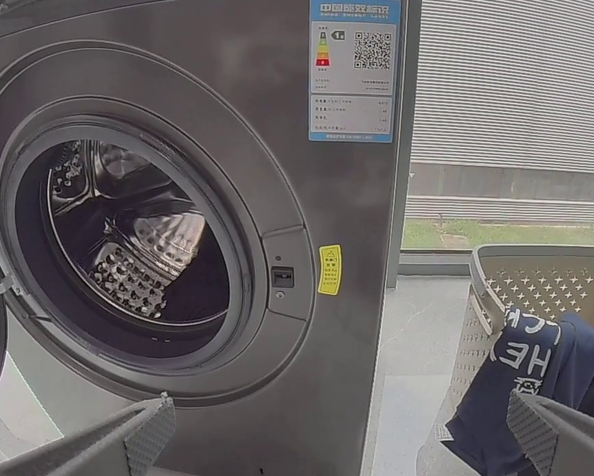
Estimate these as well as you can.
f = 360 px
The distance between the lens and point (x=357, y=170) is 284 mm.
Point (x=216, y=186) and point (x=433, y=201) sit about 952 mm from each other.
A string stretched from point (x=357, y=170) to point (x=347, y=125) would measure 38 mm.
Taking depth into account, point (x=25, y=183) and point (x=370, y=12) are 405 mm apart.
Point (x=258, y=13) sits 236 mm from the camera.
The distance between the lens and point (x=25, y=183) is 362 mm.
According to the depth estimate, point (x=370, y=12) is 226 mm from the camera.
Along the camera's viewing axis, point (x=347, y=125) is 268 mm out.
